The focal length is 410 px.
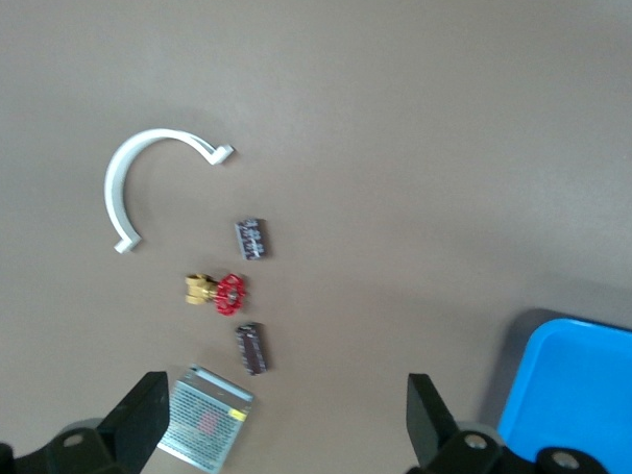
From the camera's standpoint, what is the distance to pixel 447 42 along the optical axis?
444mm

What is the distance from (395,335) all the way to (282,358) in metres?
0.15

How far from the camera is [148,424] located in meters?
0.13

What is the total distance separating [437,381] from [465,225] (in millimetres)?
203

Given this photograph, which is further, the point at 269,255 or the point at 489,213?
the point at 269,255

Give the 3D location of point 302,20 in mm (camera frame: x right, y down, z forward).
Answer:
(-15, -247, 461)

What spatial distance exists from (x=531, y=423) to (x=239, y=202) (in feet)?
1.51

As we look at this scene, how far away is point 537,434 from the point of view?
504 millimetres

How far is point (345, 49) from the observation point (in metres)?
0.46

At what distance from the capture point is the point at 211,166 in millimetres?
505

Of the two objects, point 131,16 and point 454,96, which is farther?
point 131,16

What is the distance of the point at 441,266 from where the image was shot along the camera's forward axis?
19.14 inches

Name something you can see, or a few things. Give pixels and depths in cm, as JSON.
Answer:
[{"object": "red-handled brass valve", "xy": [218, 293], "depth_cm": 48.3}]

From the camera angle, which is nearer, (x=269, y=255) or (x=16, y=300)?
(x=269, y=255)

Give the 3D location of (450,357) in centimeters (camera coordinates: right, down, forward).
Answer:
(16.8, 15.2, 50.3)

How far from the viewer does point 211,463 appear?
21.10 inches

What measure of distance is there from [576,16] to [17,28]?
65.5 cm

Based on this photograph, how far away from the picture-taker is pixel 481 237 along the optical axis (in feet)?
1.55
